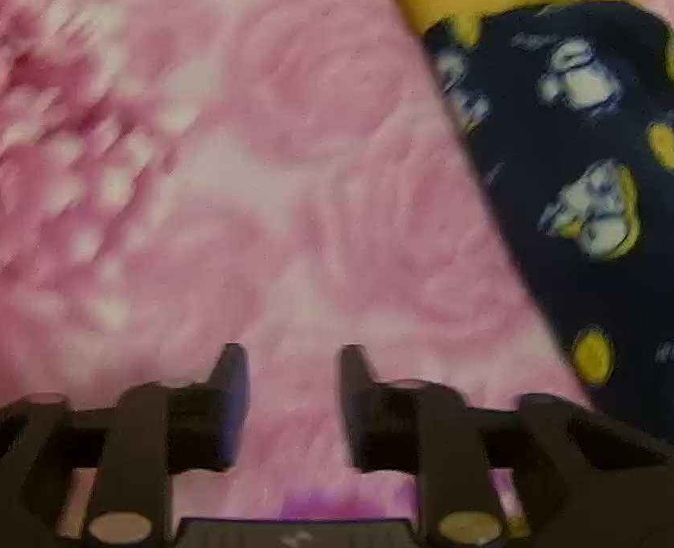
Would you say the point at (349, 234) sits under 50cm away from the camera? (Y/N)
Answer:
Y
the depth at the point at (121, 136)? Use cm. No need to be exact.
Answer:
27cm
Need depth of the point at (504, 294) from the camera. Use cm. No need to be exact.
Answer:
32cm
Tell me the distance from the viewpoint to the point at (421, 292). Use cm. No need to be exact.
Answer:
31cm
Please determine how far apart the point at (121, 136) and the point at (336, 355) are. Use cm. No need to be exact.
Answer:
15cm
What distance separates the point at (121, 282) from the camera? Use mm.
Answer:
262mm
